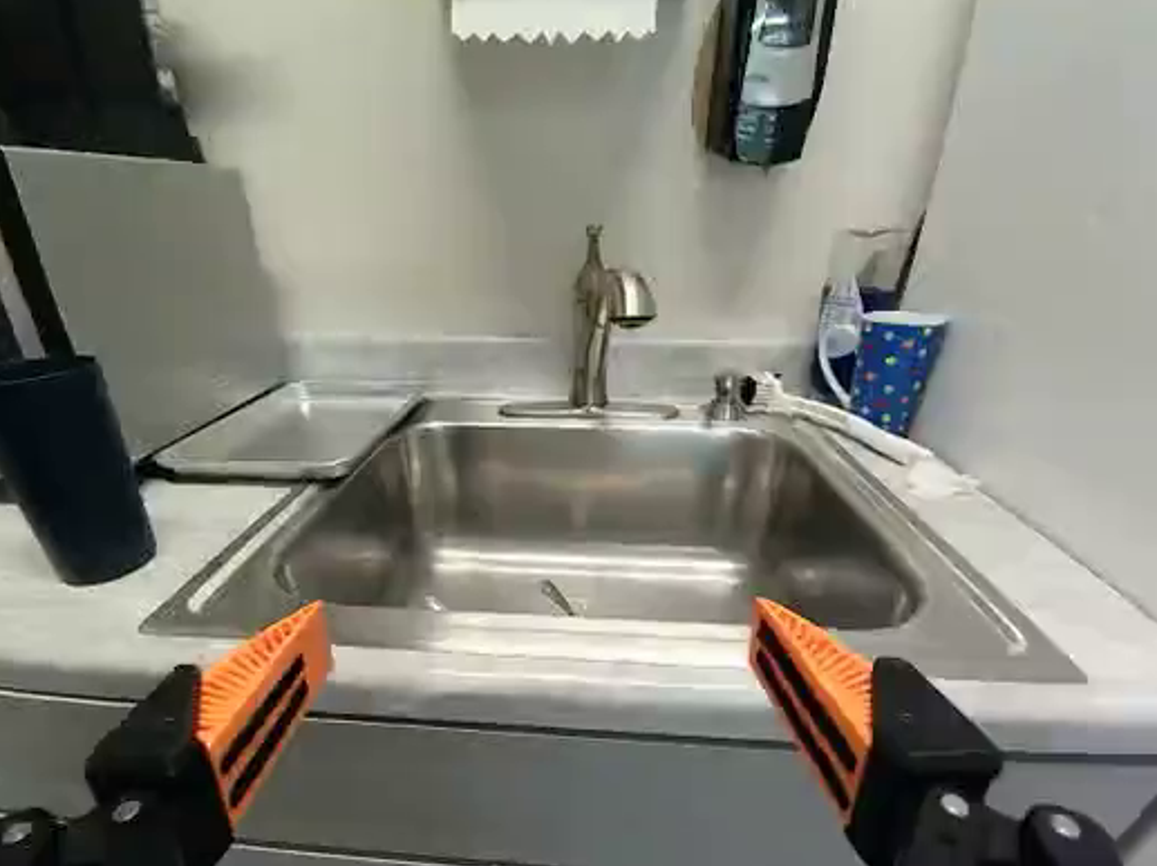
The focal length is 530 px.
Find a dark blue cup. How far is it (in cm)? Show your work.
Position in the image: (57, 471)
Edges: (20, 360), (101, 583)
Size in the image = √((101 − 20)² + (583 − 360)²) = 237 px
Real size ≈ 18.2 cm
Depth = focal length × real size / size in the image = 530 × 18.2 / 237 = 40.7 cm
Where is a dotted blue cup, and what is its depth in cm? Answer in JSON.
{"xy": [896, 370], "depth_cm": 63.6}
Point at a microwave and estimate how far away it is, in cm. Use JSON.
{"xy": [137, 276], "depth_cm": 55.0}
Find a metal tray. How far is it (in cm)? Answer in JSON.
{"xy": [287, 428], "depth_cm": 72.6}
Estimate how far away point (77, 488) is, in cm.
39.5
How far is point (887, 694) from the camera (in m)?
0.13
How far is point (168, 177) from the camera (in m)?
0.59
